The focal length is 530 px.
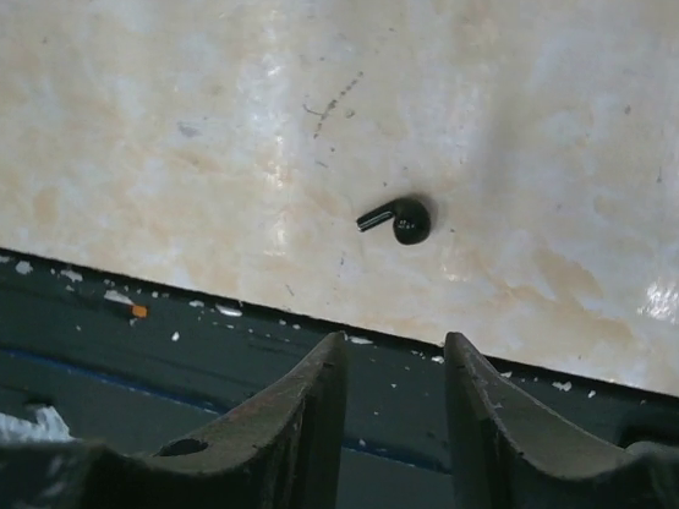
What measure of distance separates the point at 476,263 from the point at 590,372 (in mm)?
66

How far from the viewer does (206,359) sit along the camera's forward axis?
28.2cm

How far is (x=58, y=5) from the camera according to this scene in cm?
23.8

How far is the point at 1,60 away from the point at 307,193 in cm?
15.5

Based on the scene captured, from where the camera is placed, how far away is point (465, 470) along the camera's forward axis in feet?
0.308

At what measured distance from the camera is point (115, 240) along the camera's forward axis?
277mm

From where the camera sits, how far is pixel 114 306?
0.962 ft

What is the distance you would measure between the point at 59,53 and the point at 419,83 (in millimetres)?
161

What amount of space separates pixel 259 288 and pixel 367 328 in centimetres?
5.5

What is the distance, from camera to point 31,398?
0.343 m

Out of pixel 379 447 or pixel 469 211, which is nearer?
pixel 469 211

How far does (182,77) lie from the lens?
22.8cm

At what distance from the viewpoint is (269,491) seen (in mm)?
62

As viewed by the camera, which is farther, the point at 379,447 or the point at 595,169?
the point at 379,447

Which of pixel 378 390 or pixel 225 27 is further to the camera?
pixel 378 390

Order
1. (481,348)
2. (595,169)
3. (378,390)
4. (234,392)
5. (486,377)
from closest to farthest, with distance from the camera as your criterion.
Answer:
(486,377) < (595,169) < (481,348) < (378,390) < (234,392)

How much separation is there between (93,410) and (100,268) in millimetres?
93

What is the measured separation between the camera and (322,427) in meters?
0.098

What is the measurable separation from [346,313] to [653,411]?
13.6cm

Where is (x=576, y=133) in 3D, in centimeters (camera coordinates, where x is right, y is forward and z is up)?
(8.2, 17.5, 4.2)

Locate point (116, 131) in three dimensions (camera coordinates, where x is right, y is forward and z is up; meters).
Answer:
(-0.098, 0.251, 0.055)

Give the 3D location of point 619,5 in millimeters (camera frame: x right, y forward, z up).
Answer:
(87, 156, 78)

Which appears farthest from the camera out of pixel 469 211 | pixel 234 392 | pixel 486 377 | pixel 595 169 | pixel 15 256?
pixel 15 256
